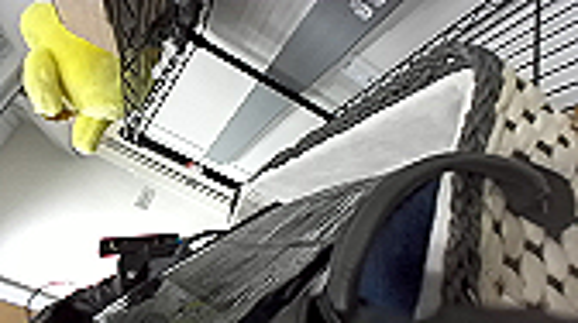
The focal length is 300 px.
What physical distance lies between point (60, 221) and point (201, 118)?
206.5cm

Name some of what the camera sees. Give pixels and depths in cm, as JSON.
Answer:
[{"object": "yellow plush", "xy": [63, 73], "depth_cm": 52.2}]

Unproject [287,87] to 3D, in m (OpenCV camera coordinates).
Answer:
(0.020, -0.233, 0.911)

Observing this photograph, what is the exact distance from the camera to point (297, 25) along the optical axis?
0.729m

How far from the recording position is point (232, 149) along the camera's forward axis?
146.7 cm

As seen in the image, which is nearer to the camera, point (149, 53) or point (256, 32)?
point (149, 53)

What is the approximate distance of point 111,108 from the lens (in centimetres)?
56.0

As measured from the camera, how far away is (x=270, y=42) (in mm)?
818

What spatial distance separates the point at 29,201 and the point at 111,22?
293.0cm

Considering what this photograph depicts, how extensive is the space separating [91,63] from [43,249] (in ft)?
8.722

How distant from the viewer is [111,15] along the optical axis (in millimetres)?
347

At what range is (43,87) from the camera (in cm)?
51.1

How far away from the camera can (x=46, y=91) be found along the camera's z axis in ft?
1.688

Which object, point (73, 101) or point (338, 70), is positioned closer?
point (73, 101)

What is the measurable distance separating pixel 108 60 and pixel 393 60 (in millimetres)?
612

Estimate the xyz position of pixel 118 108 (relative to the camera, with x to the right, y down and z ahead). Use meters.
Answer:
(-0.306, -0.106, 0.566)

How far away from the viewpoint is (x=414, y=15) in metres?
0.611

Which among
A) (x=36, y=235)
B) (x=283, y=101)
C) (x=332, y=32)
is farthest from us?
(x=36, y=235)
